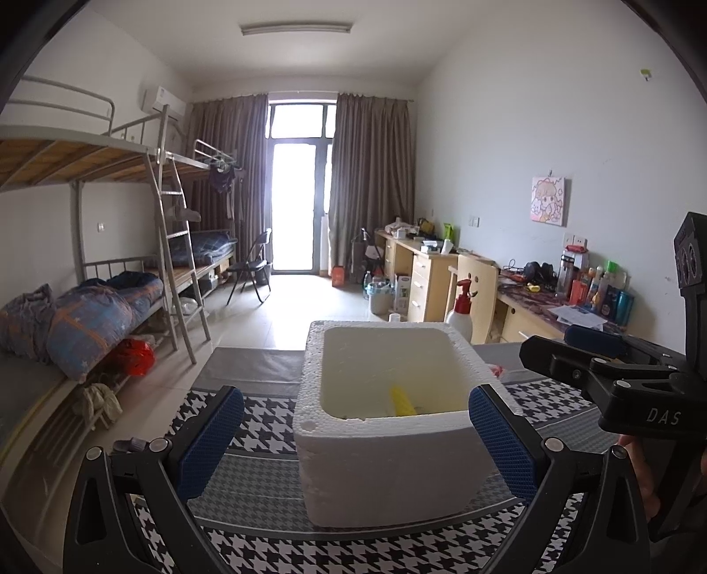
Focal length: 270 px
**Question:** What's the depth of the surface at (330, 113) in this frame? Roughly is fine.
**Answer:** Estimated at 3.22 meters.

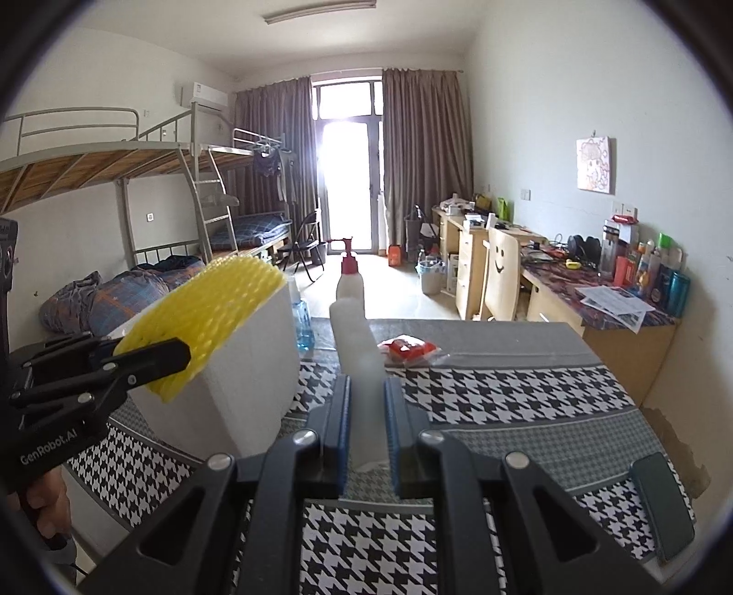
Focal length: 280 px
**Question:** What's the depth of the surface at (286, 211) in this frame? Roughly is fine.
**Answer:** Estimated at 3.48 meters.

